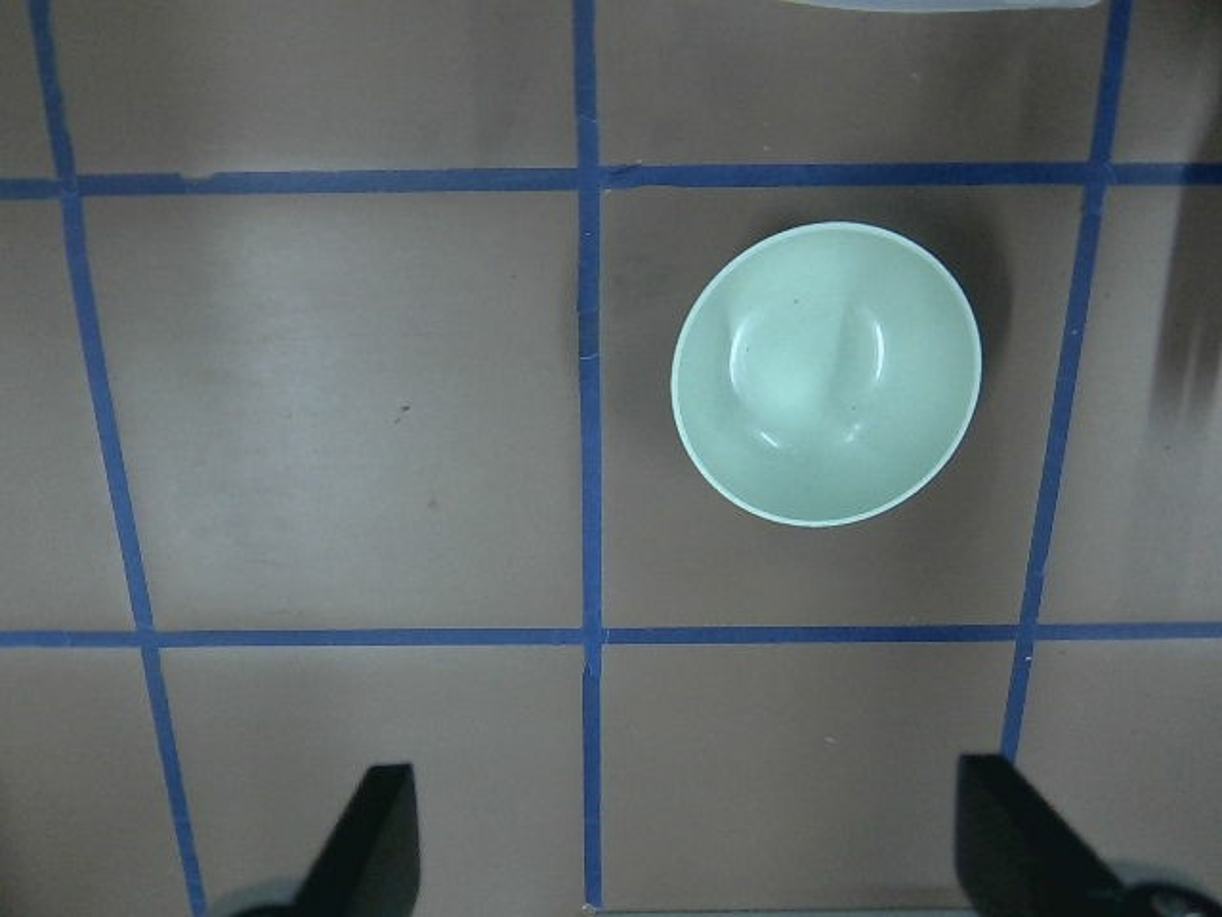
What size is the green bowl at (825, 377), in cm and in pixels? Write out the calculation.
Physical span ~ 13.3 cm
Edge pixels: (673, 374), (980, 374)
Apparent span = 980 - 673 = 307 px
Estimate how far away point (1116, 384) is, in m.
0.443
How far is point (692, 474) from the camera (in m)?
0.458
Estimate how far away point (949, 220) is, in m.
0.420
